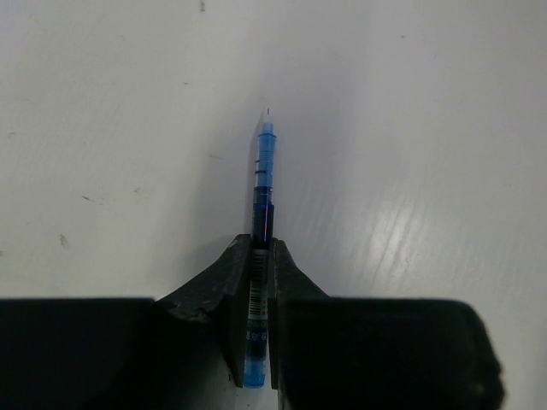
Input: What is the distance between pixel (405, 102) and pixel (10, 213), measured point to point?
1. 7.5 inches
2. 13.4 inches
Output: 1. 7.5 inches
Input: What is the depth value of pixel (10, 213)?
1. 2.5 inches
2. 5.5 inches
Output: 2. 5.5 inches
Input: Given pixel (405, 102) and pixel (221, 383), return the one farther from the camera.
1. pixel (405, 102)
2. pixel (221, 383)
Output: 1. pixel (405, 102)
Input: Where along the depth axis is pixel (283, 295), counting from the camera?
1. 0.7 inches
2. 1.9 inches
3. 1.2 inches
4. 3.2 inches
Output: 4. 3.2 inches
Input: please estimate depth for pixel (391, 74)
1. 6.8 inches
2. 13.0 inches
Output: 1. 6.8 inches
Input: what is distance of pixel (179, 268) to the camera
1. 5.8 inches
2. 9.0 inches
Output: 1. 5.8 inches
